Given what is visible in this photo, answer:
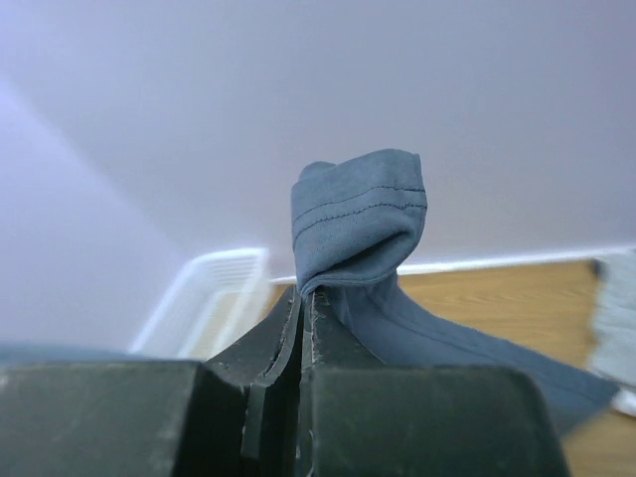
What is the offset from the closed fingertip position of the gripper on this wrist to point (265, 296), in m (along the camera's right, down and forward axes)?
(-0.119, 0.108, 0.756)

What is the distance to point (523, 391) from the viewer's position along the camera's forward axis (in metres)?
0.032

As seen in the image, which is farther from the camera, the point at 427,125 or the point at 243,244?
the point at 243,244

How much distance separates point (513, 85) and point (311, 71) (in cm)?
24.9

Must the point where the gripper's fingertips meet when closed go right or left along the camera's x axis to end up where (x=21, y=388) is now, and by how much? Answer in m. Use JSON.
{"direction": "left", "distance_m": 0.020}

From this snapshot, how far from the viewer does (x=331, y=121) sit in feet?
1.836

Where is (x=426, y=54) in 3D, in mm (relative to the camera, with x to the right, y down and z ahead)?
(126, -221, 461)

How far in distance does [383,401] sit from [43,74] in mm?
773

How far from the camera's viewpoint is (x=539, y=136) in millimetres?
509

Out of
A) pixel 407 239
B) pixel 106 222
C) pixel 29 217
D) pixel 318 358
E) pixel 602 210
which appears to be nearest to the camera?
pixel 318 358

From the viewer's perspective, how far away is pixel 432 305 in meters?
0.671

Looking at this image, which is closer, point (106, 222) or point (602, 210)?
point (602, 210)

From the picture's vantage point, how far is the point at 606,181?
21.10 inches

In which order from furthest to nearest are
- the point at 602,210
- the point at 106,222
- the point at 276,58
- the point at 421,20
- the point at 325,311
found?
the point at 106,222, the point at 602,210, the point at 276,58, the point at 421,20, the point at 325,311

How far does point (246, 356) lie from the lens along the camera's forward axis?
80mm

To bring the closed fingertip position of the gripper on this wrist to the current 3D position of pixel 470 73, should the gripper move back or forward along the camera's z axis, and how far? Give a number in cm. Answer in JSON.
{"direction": "forward", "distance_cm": 31.8}

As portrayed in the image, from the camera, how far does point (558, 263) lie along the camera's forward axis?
61.5 cm

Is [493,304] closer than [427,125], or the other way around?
[427,125]

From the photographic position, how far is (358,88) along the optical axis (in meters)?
0.512

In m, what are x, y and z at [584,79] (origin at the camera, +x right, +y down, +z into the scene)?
(0.303, -0.186, 0.444)

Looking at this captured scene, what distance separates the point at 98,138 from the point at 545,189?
737mm

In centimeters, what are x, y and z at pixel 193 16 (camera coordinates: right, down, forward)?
(-15.6, -27.7, 47.9)

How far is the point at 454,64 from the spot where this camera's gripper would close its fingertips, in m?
0.423

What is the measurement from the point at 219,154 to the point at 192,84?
0.124 meters

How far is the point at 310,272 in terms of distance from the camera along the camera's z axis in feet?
0.447

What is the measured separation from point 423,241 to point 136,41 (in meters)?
0.543

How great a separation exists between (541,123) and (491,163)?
0.081 metres
